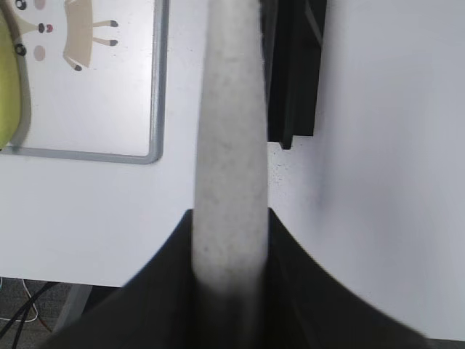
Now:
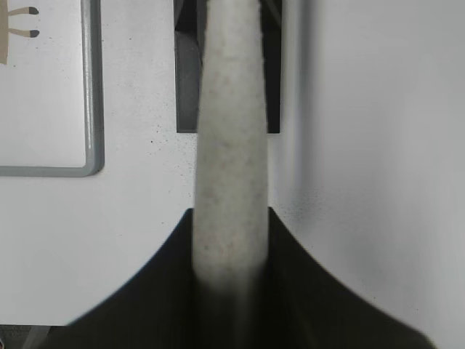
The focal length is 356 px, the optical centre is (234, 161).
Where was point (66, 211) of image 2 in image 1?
[129, 191]
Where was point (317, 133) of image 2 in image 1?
[345, 138]
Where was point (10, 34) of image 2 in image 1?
[93, 42]
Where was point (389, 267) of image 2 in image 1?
[399, 257]
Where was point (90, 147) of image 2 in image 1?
[153, 139]
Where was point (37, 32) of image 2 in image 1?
[116, 41]
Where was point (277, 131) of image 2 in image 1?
[311, 134]
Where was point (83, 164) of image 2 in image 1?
[146, 153]
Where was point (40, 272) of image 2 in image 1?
[104, 240]
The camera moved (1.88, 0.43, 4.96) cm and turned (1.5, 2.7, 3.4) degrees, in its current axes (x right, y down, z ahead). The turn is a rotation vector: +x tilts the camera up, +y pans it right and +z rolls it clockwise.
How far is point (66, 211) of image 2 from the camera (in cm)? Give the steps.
Same point in image 1: (129, 191)
Lens distortion: small
Corrected for the turn = (129, 191) rotated by (-1.5, -2.7, -3.4) degrees = (112, 208)
Disparity in x = 112 - 66 = 46 px
Pixels from centre = 112 - 234 = -122 px
Depth = (focal length * move right - pixels from centre * move ahead) / disparity = (356 * 1.88 - (-122) * 4.96) / 46 = (669.28 - (-605.12)) / 46 = 1274.4 / 46 = 27.7 cm
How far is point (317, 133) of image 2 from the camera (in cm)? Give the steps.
Same point in image 1: (345, 138)
Lens distortion: small
Corrected for the turn = (345, 138) rotated by (-1.5, -2.7, -3.4) degrees = (325, 142)
Disparity in y = 142 - 133 = 9 px, too small to triangulate
Depth ≈ 27.3 cm
